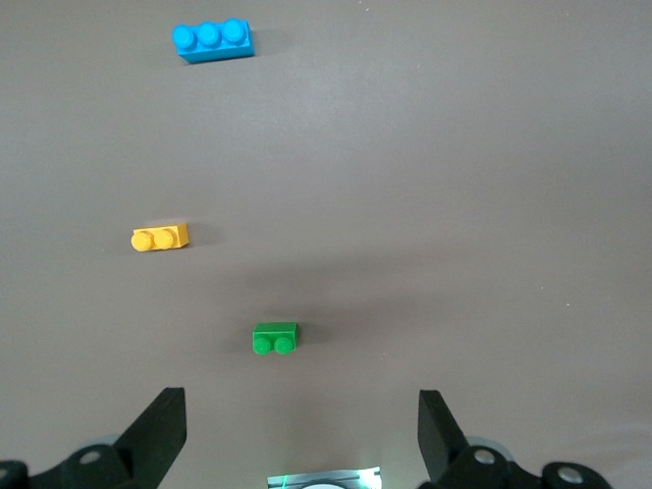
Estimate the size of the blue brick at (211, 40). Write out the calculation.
Actual span ≈ 9.5 cm
Endpoints: (175, 45), (251, 36)
Span in the image = √((251 - 175)² + (45 - 36)²) = 77 px
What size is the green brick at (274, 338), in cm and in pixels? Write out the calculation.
Actual span ≈ 6.3 cm
Endpoints: (253, 338), (296, 338)
Span in the image = 296 - 253 = 43 px
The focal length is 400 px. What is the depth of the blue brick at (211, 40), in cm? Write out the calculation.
Distance from the camera = focal length · actual span / span in the image = 400 · 9.5 / 77 = 49.4 cm
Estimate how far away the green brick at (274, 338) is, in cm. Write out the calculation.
Distance from the camera = focal length · actual span / span in the image = 400 · 6.3 / 43 = 58.6 cm
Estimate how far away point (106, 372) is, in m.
0.630
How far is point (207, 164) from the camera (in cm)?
56.9
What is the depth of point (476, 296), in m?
0.614
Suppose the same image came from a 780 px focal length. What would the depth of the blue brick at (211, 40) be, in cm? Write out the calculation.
Distance from the camera = focal length · actual span / span in the image = 780 · 9.5 / 77 = 96.2 cm
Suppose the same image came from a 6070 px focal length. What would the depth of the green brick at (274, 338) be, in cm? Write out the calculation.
Distance from the camera = focal length · actual span / span in the image = 6070 · 6.3 / 43 = 889.3 cm
